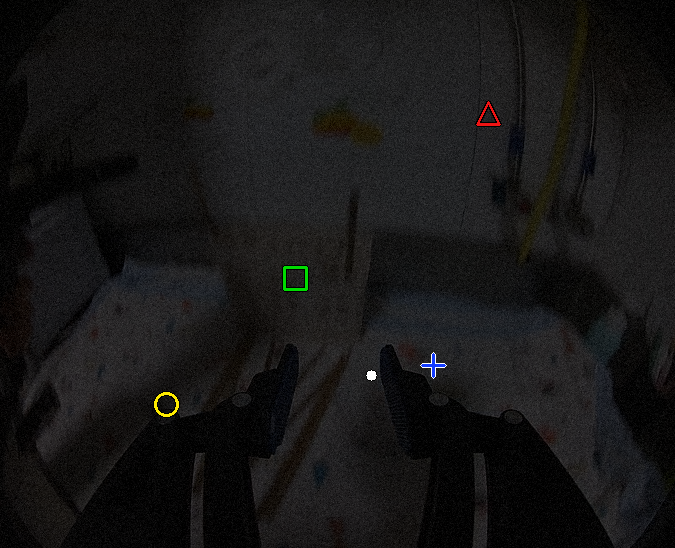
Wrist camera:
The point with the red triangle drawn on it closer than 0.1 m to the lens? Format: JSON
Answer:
{"answer": false}
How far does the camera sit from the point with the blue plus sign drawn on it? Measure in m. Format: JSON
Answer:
{"answer_m": 0.317}
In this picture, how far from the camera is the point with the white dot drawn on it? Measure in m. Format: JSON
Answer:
{"answer_m": 0.309}
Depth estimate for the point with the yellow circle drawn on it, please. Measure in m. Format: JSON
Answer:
{"answer_m": 0.256}
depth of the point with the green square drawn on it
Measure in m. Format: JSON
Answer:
{"answer_m": 0.289}
